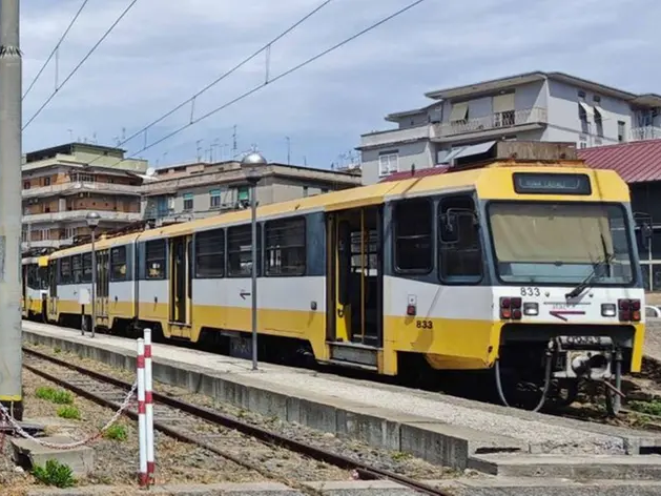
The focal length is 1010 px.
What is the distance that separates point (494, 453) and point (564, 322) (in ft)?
12.6

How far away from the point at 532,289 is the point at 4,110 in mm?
6057

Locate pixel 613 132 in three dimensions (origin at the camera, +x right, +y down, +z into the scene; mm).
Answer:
(17583, -7158, 62802)

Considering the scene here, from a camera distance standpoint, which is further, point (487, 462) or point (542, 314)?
point (542, 314)

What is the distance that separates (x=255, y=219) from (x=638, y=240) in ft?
21.4

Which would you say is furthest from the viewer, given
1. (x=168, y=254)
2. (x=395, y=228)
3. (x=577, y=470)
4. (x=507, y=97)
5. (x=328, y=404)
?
(x=507, y=97)

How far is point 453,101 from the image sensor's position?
61.2 metres

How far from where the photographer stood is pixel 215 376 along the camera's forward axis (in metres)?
14.7

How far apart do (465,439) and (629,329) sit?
4.53m

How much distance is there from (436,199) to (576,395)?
298cm

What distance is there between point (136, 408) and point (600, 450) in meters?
6.54

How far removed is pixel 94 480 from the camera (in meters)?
7.64

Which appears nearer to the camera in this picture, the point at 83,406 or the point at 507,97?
the point at 83,406

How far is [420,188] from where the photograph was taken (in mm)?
12935

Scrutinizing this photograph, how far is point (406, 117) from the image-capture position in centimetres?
7021

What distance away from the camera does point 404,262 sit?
13.2m

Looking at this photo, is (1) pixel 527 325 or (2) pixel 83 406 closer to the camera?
(1) pixel 527 325

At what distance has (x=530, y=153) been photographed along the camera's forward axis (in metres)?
12.8

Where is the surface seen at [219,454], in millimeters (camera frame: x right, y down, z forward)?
(-1042, 1931, 9425)

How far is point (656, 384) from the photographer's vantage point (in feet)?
45.7

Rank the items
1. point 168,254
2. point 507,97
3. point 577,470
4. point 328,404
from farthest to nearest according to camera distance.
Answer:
point 507,97
point 168,254
point 328,404
point 577,470

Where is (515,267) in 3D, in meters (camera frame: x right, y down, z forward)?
(2.15, 0.23, 11.71)

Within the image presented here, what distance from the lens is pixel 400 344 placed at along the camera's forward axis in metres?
13.1
